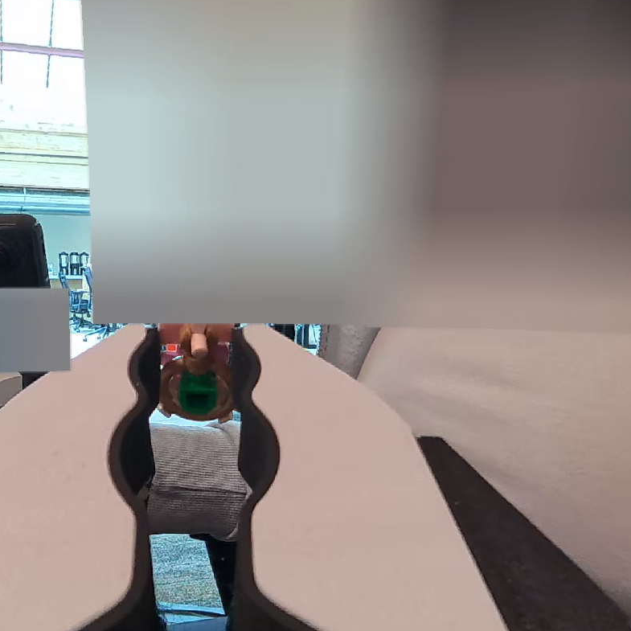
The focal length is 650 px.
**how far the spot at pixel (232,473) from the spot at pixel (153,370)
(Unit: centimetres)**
roughly 26.5 cm

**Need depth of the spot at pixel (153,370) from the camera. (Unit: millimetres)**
roughly 121 mm

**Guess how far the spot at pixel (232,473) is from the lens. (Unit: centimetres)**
roughly 37.1 cm

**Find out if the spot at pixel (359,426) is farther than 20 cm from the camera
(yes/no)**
no

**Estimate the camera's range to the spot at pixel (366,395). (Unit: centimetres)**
roughly 10.6 cm

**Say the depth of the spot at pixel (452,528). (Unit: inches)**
roughly 3.2 in

